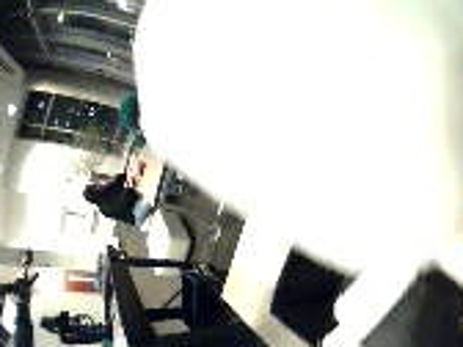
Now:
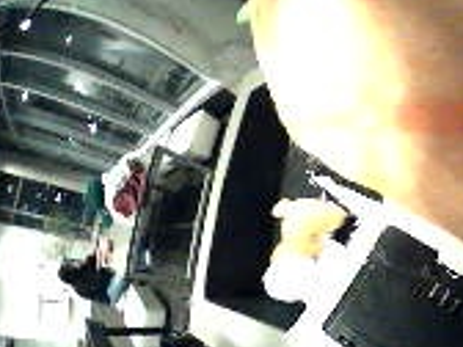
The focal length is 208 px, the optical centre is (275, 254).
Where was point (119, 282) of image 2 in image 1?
[146, 205]
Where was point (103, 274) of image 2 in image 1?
[130, 195]
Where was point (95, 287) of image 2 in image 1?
[120, 208]
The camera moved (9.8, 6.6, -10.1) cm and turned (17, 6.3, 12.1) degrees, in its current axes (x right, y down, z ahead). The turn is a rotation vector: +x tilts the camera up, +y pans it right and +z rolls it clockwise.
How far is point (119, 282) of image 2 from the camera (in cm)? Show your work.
Match in image 1: (146, 205)
Lens distortion: too large to triangulate
Estimated depth ≈ 218.1 cm
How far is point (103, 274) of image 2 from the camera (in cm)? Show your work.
Match in image 1: (130, 195)
Lens distortion: too large to triangulate
Estimated depth ≈ 223.5 cm
